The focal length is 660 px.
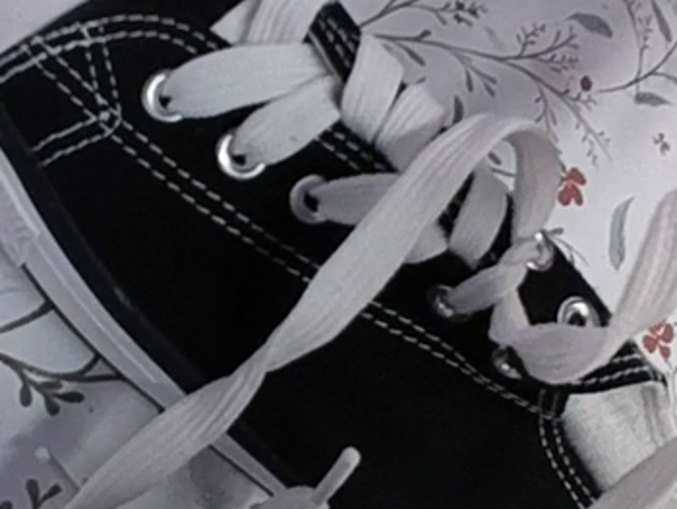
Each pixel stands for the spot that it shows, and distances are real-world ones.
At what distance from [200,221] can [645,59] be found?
8.90 inches

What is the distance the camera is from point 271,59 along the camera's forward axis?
4.45 inches

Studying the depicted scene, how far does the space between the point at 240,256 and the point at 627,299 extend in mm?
68

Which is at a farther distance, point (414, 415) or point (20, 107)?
point (414, 415)

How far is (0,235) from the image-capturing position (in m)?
0.11

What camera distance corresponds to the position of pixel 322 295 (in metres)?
0.10

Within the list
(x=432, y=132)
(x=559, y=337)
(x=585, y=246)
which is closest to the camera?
(x=559, y=337)

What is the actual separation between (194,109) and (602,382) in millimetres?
91

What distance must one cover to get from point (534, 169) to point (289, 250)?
0.158 ft

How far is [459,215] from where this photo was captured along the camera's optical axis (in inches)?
4.56

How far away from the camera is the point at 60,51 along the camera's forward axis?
10.6cm

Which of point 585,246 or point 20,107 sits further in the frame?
point 585,246

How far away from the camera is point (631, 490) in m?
0.10

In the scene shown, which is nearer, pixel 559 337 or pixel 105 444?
pixel 559 337

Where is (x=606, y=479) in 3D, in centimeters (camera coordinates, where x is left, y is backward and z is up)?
(-6.0, -13.4, -5.0)

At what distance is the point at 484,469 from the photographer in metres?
0.13

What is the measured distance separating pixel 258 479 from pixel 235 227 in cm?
5.0

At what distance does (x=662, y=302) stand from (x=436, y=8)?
152mm

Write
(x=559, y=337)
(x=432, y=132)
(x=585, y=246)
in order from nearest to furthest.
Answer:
(x=559, y=337) < (x=432, y=132) < (x=585, y=246)

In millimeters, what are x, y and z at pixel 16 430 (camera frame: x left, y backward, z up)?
(64, -119, -36)

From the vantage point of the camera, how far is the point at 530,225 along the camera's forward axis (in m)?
0.12

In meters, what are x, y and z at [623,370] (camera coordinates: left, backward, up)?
(-0.055, -0.118, -0.022)

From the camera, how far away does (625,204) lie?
0.726ft
